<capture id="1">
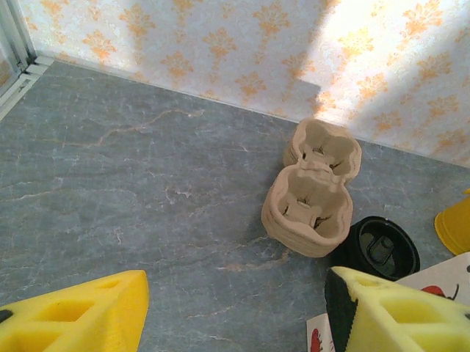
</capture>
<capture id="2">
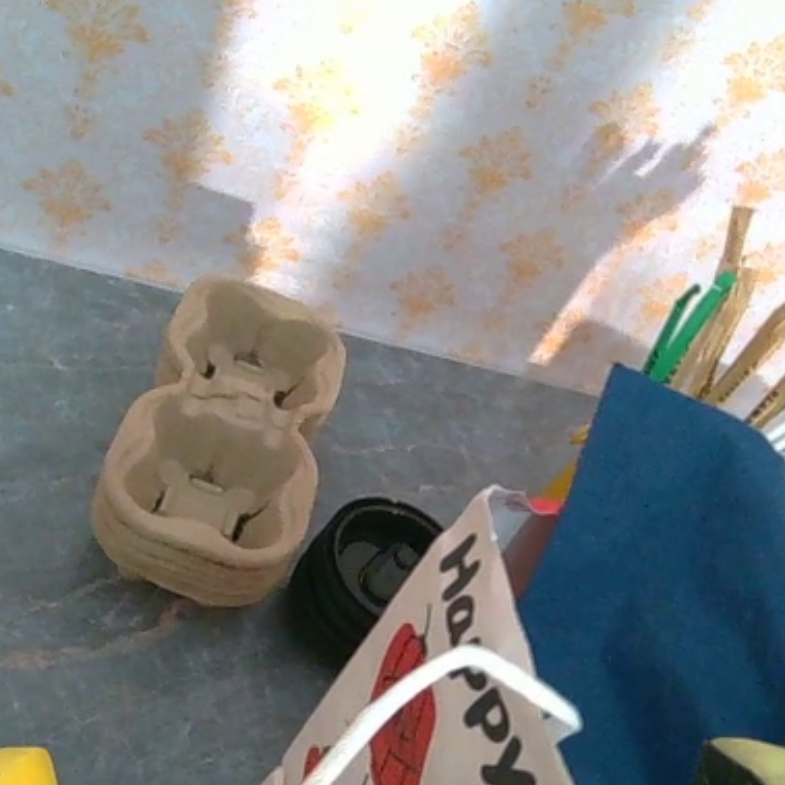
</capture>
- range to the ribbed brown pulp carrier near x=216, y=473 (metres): 0.462
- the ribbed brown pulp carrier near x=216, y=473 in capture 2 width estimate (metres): 0.105
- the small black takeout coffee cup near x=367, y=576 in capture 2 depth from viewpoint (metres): 0.452
